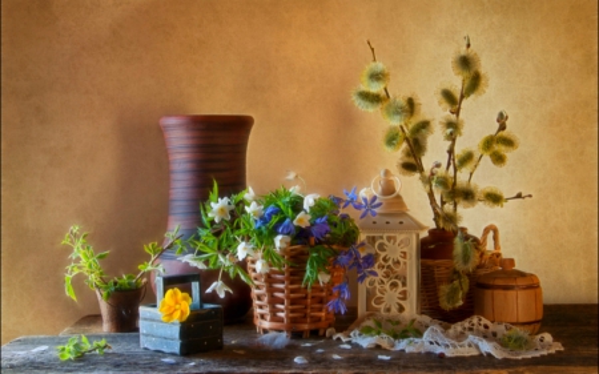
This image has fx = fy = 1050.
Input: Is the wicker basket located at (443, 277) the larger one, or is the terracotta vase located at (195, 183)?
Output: the terracotta vase
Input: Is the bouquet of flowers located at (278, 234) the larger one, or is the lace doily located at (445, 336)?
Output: the lace doily
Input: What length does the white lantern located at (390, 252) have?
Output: 0.19 metres
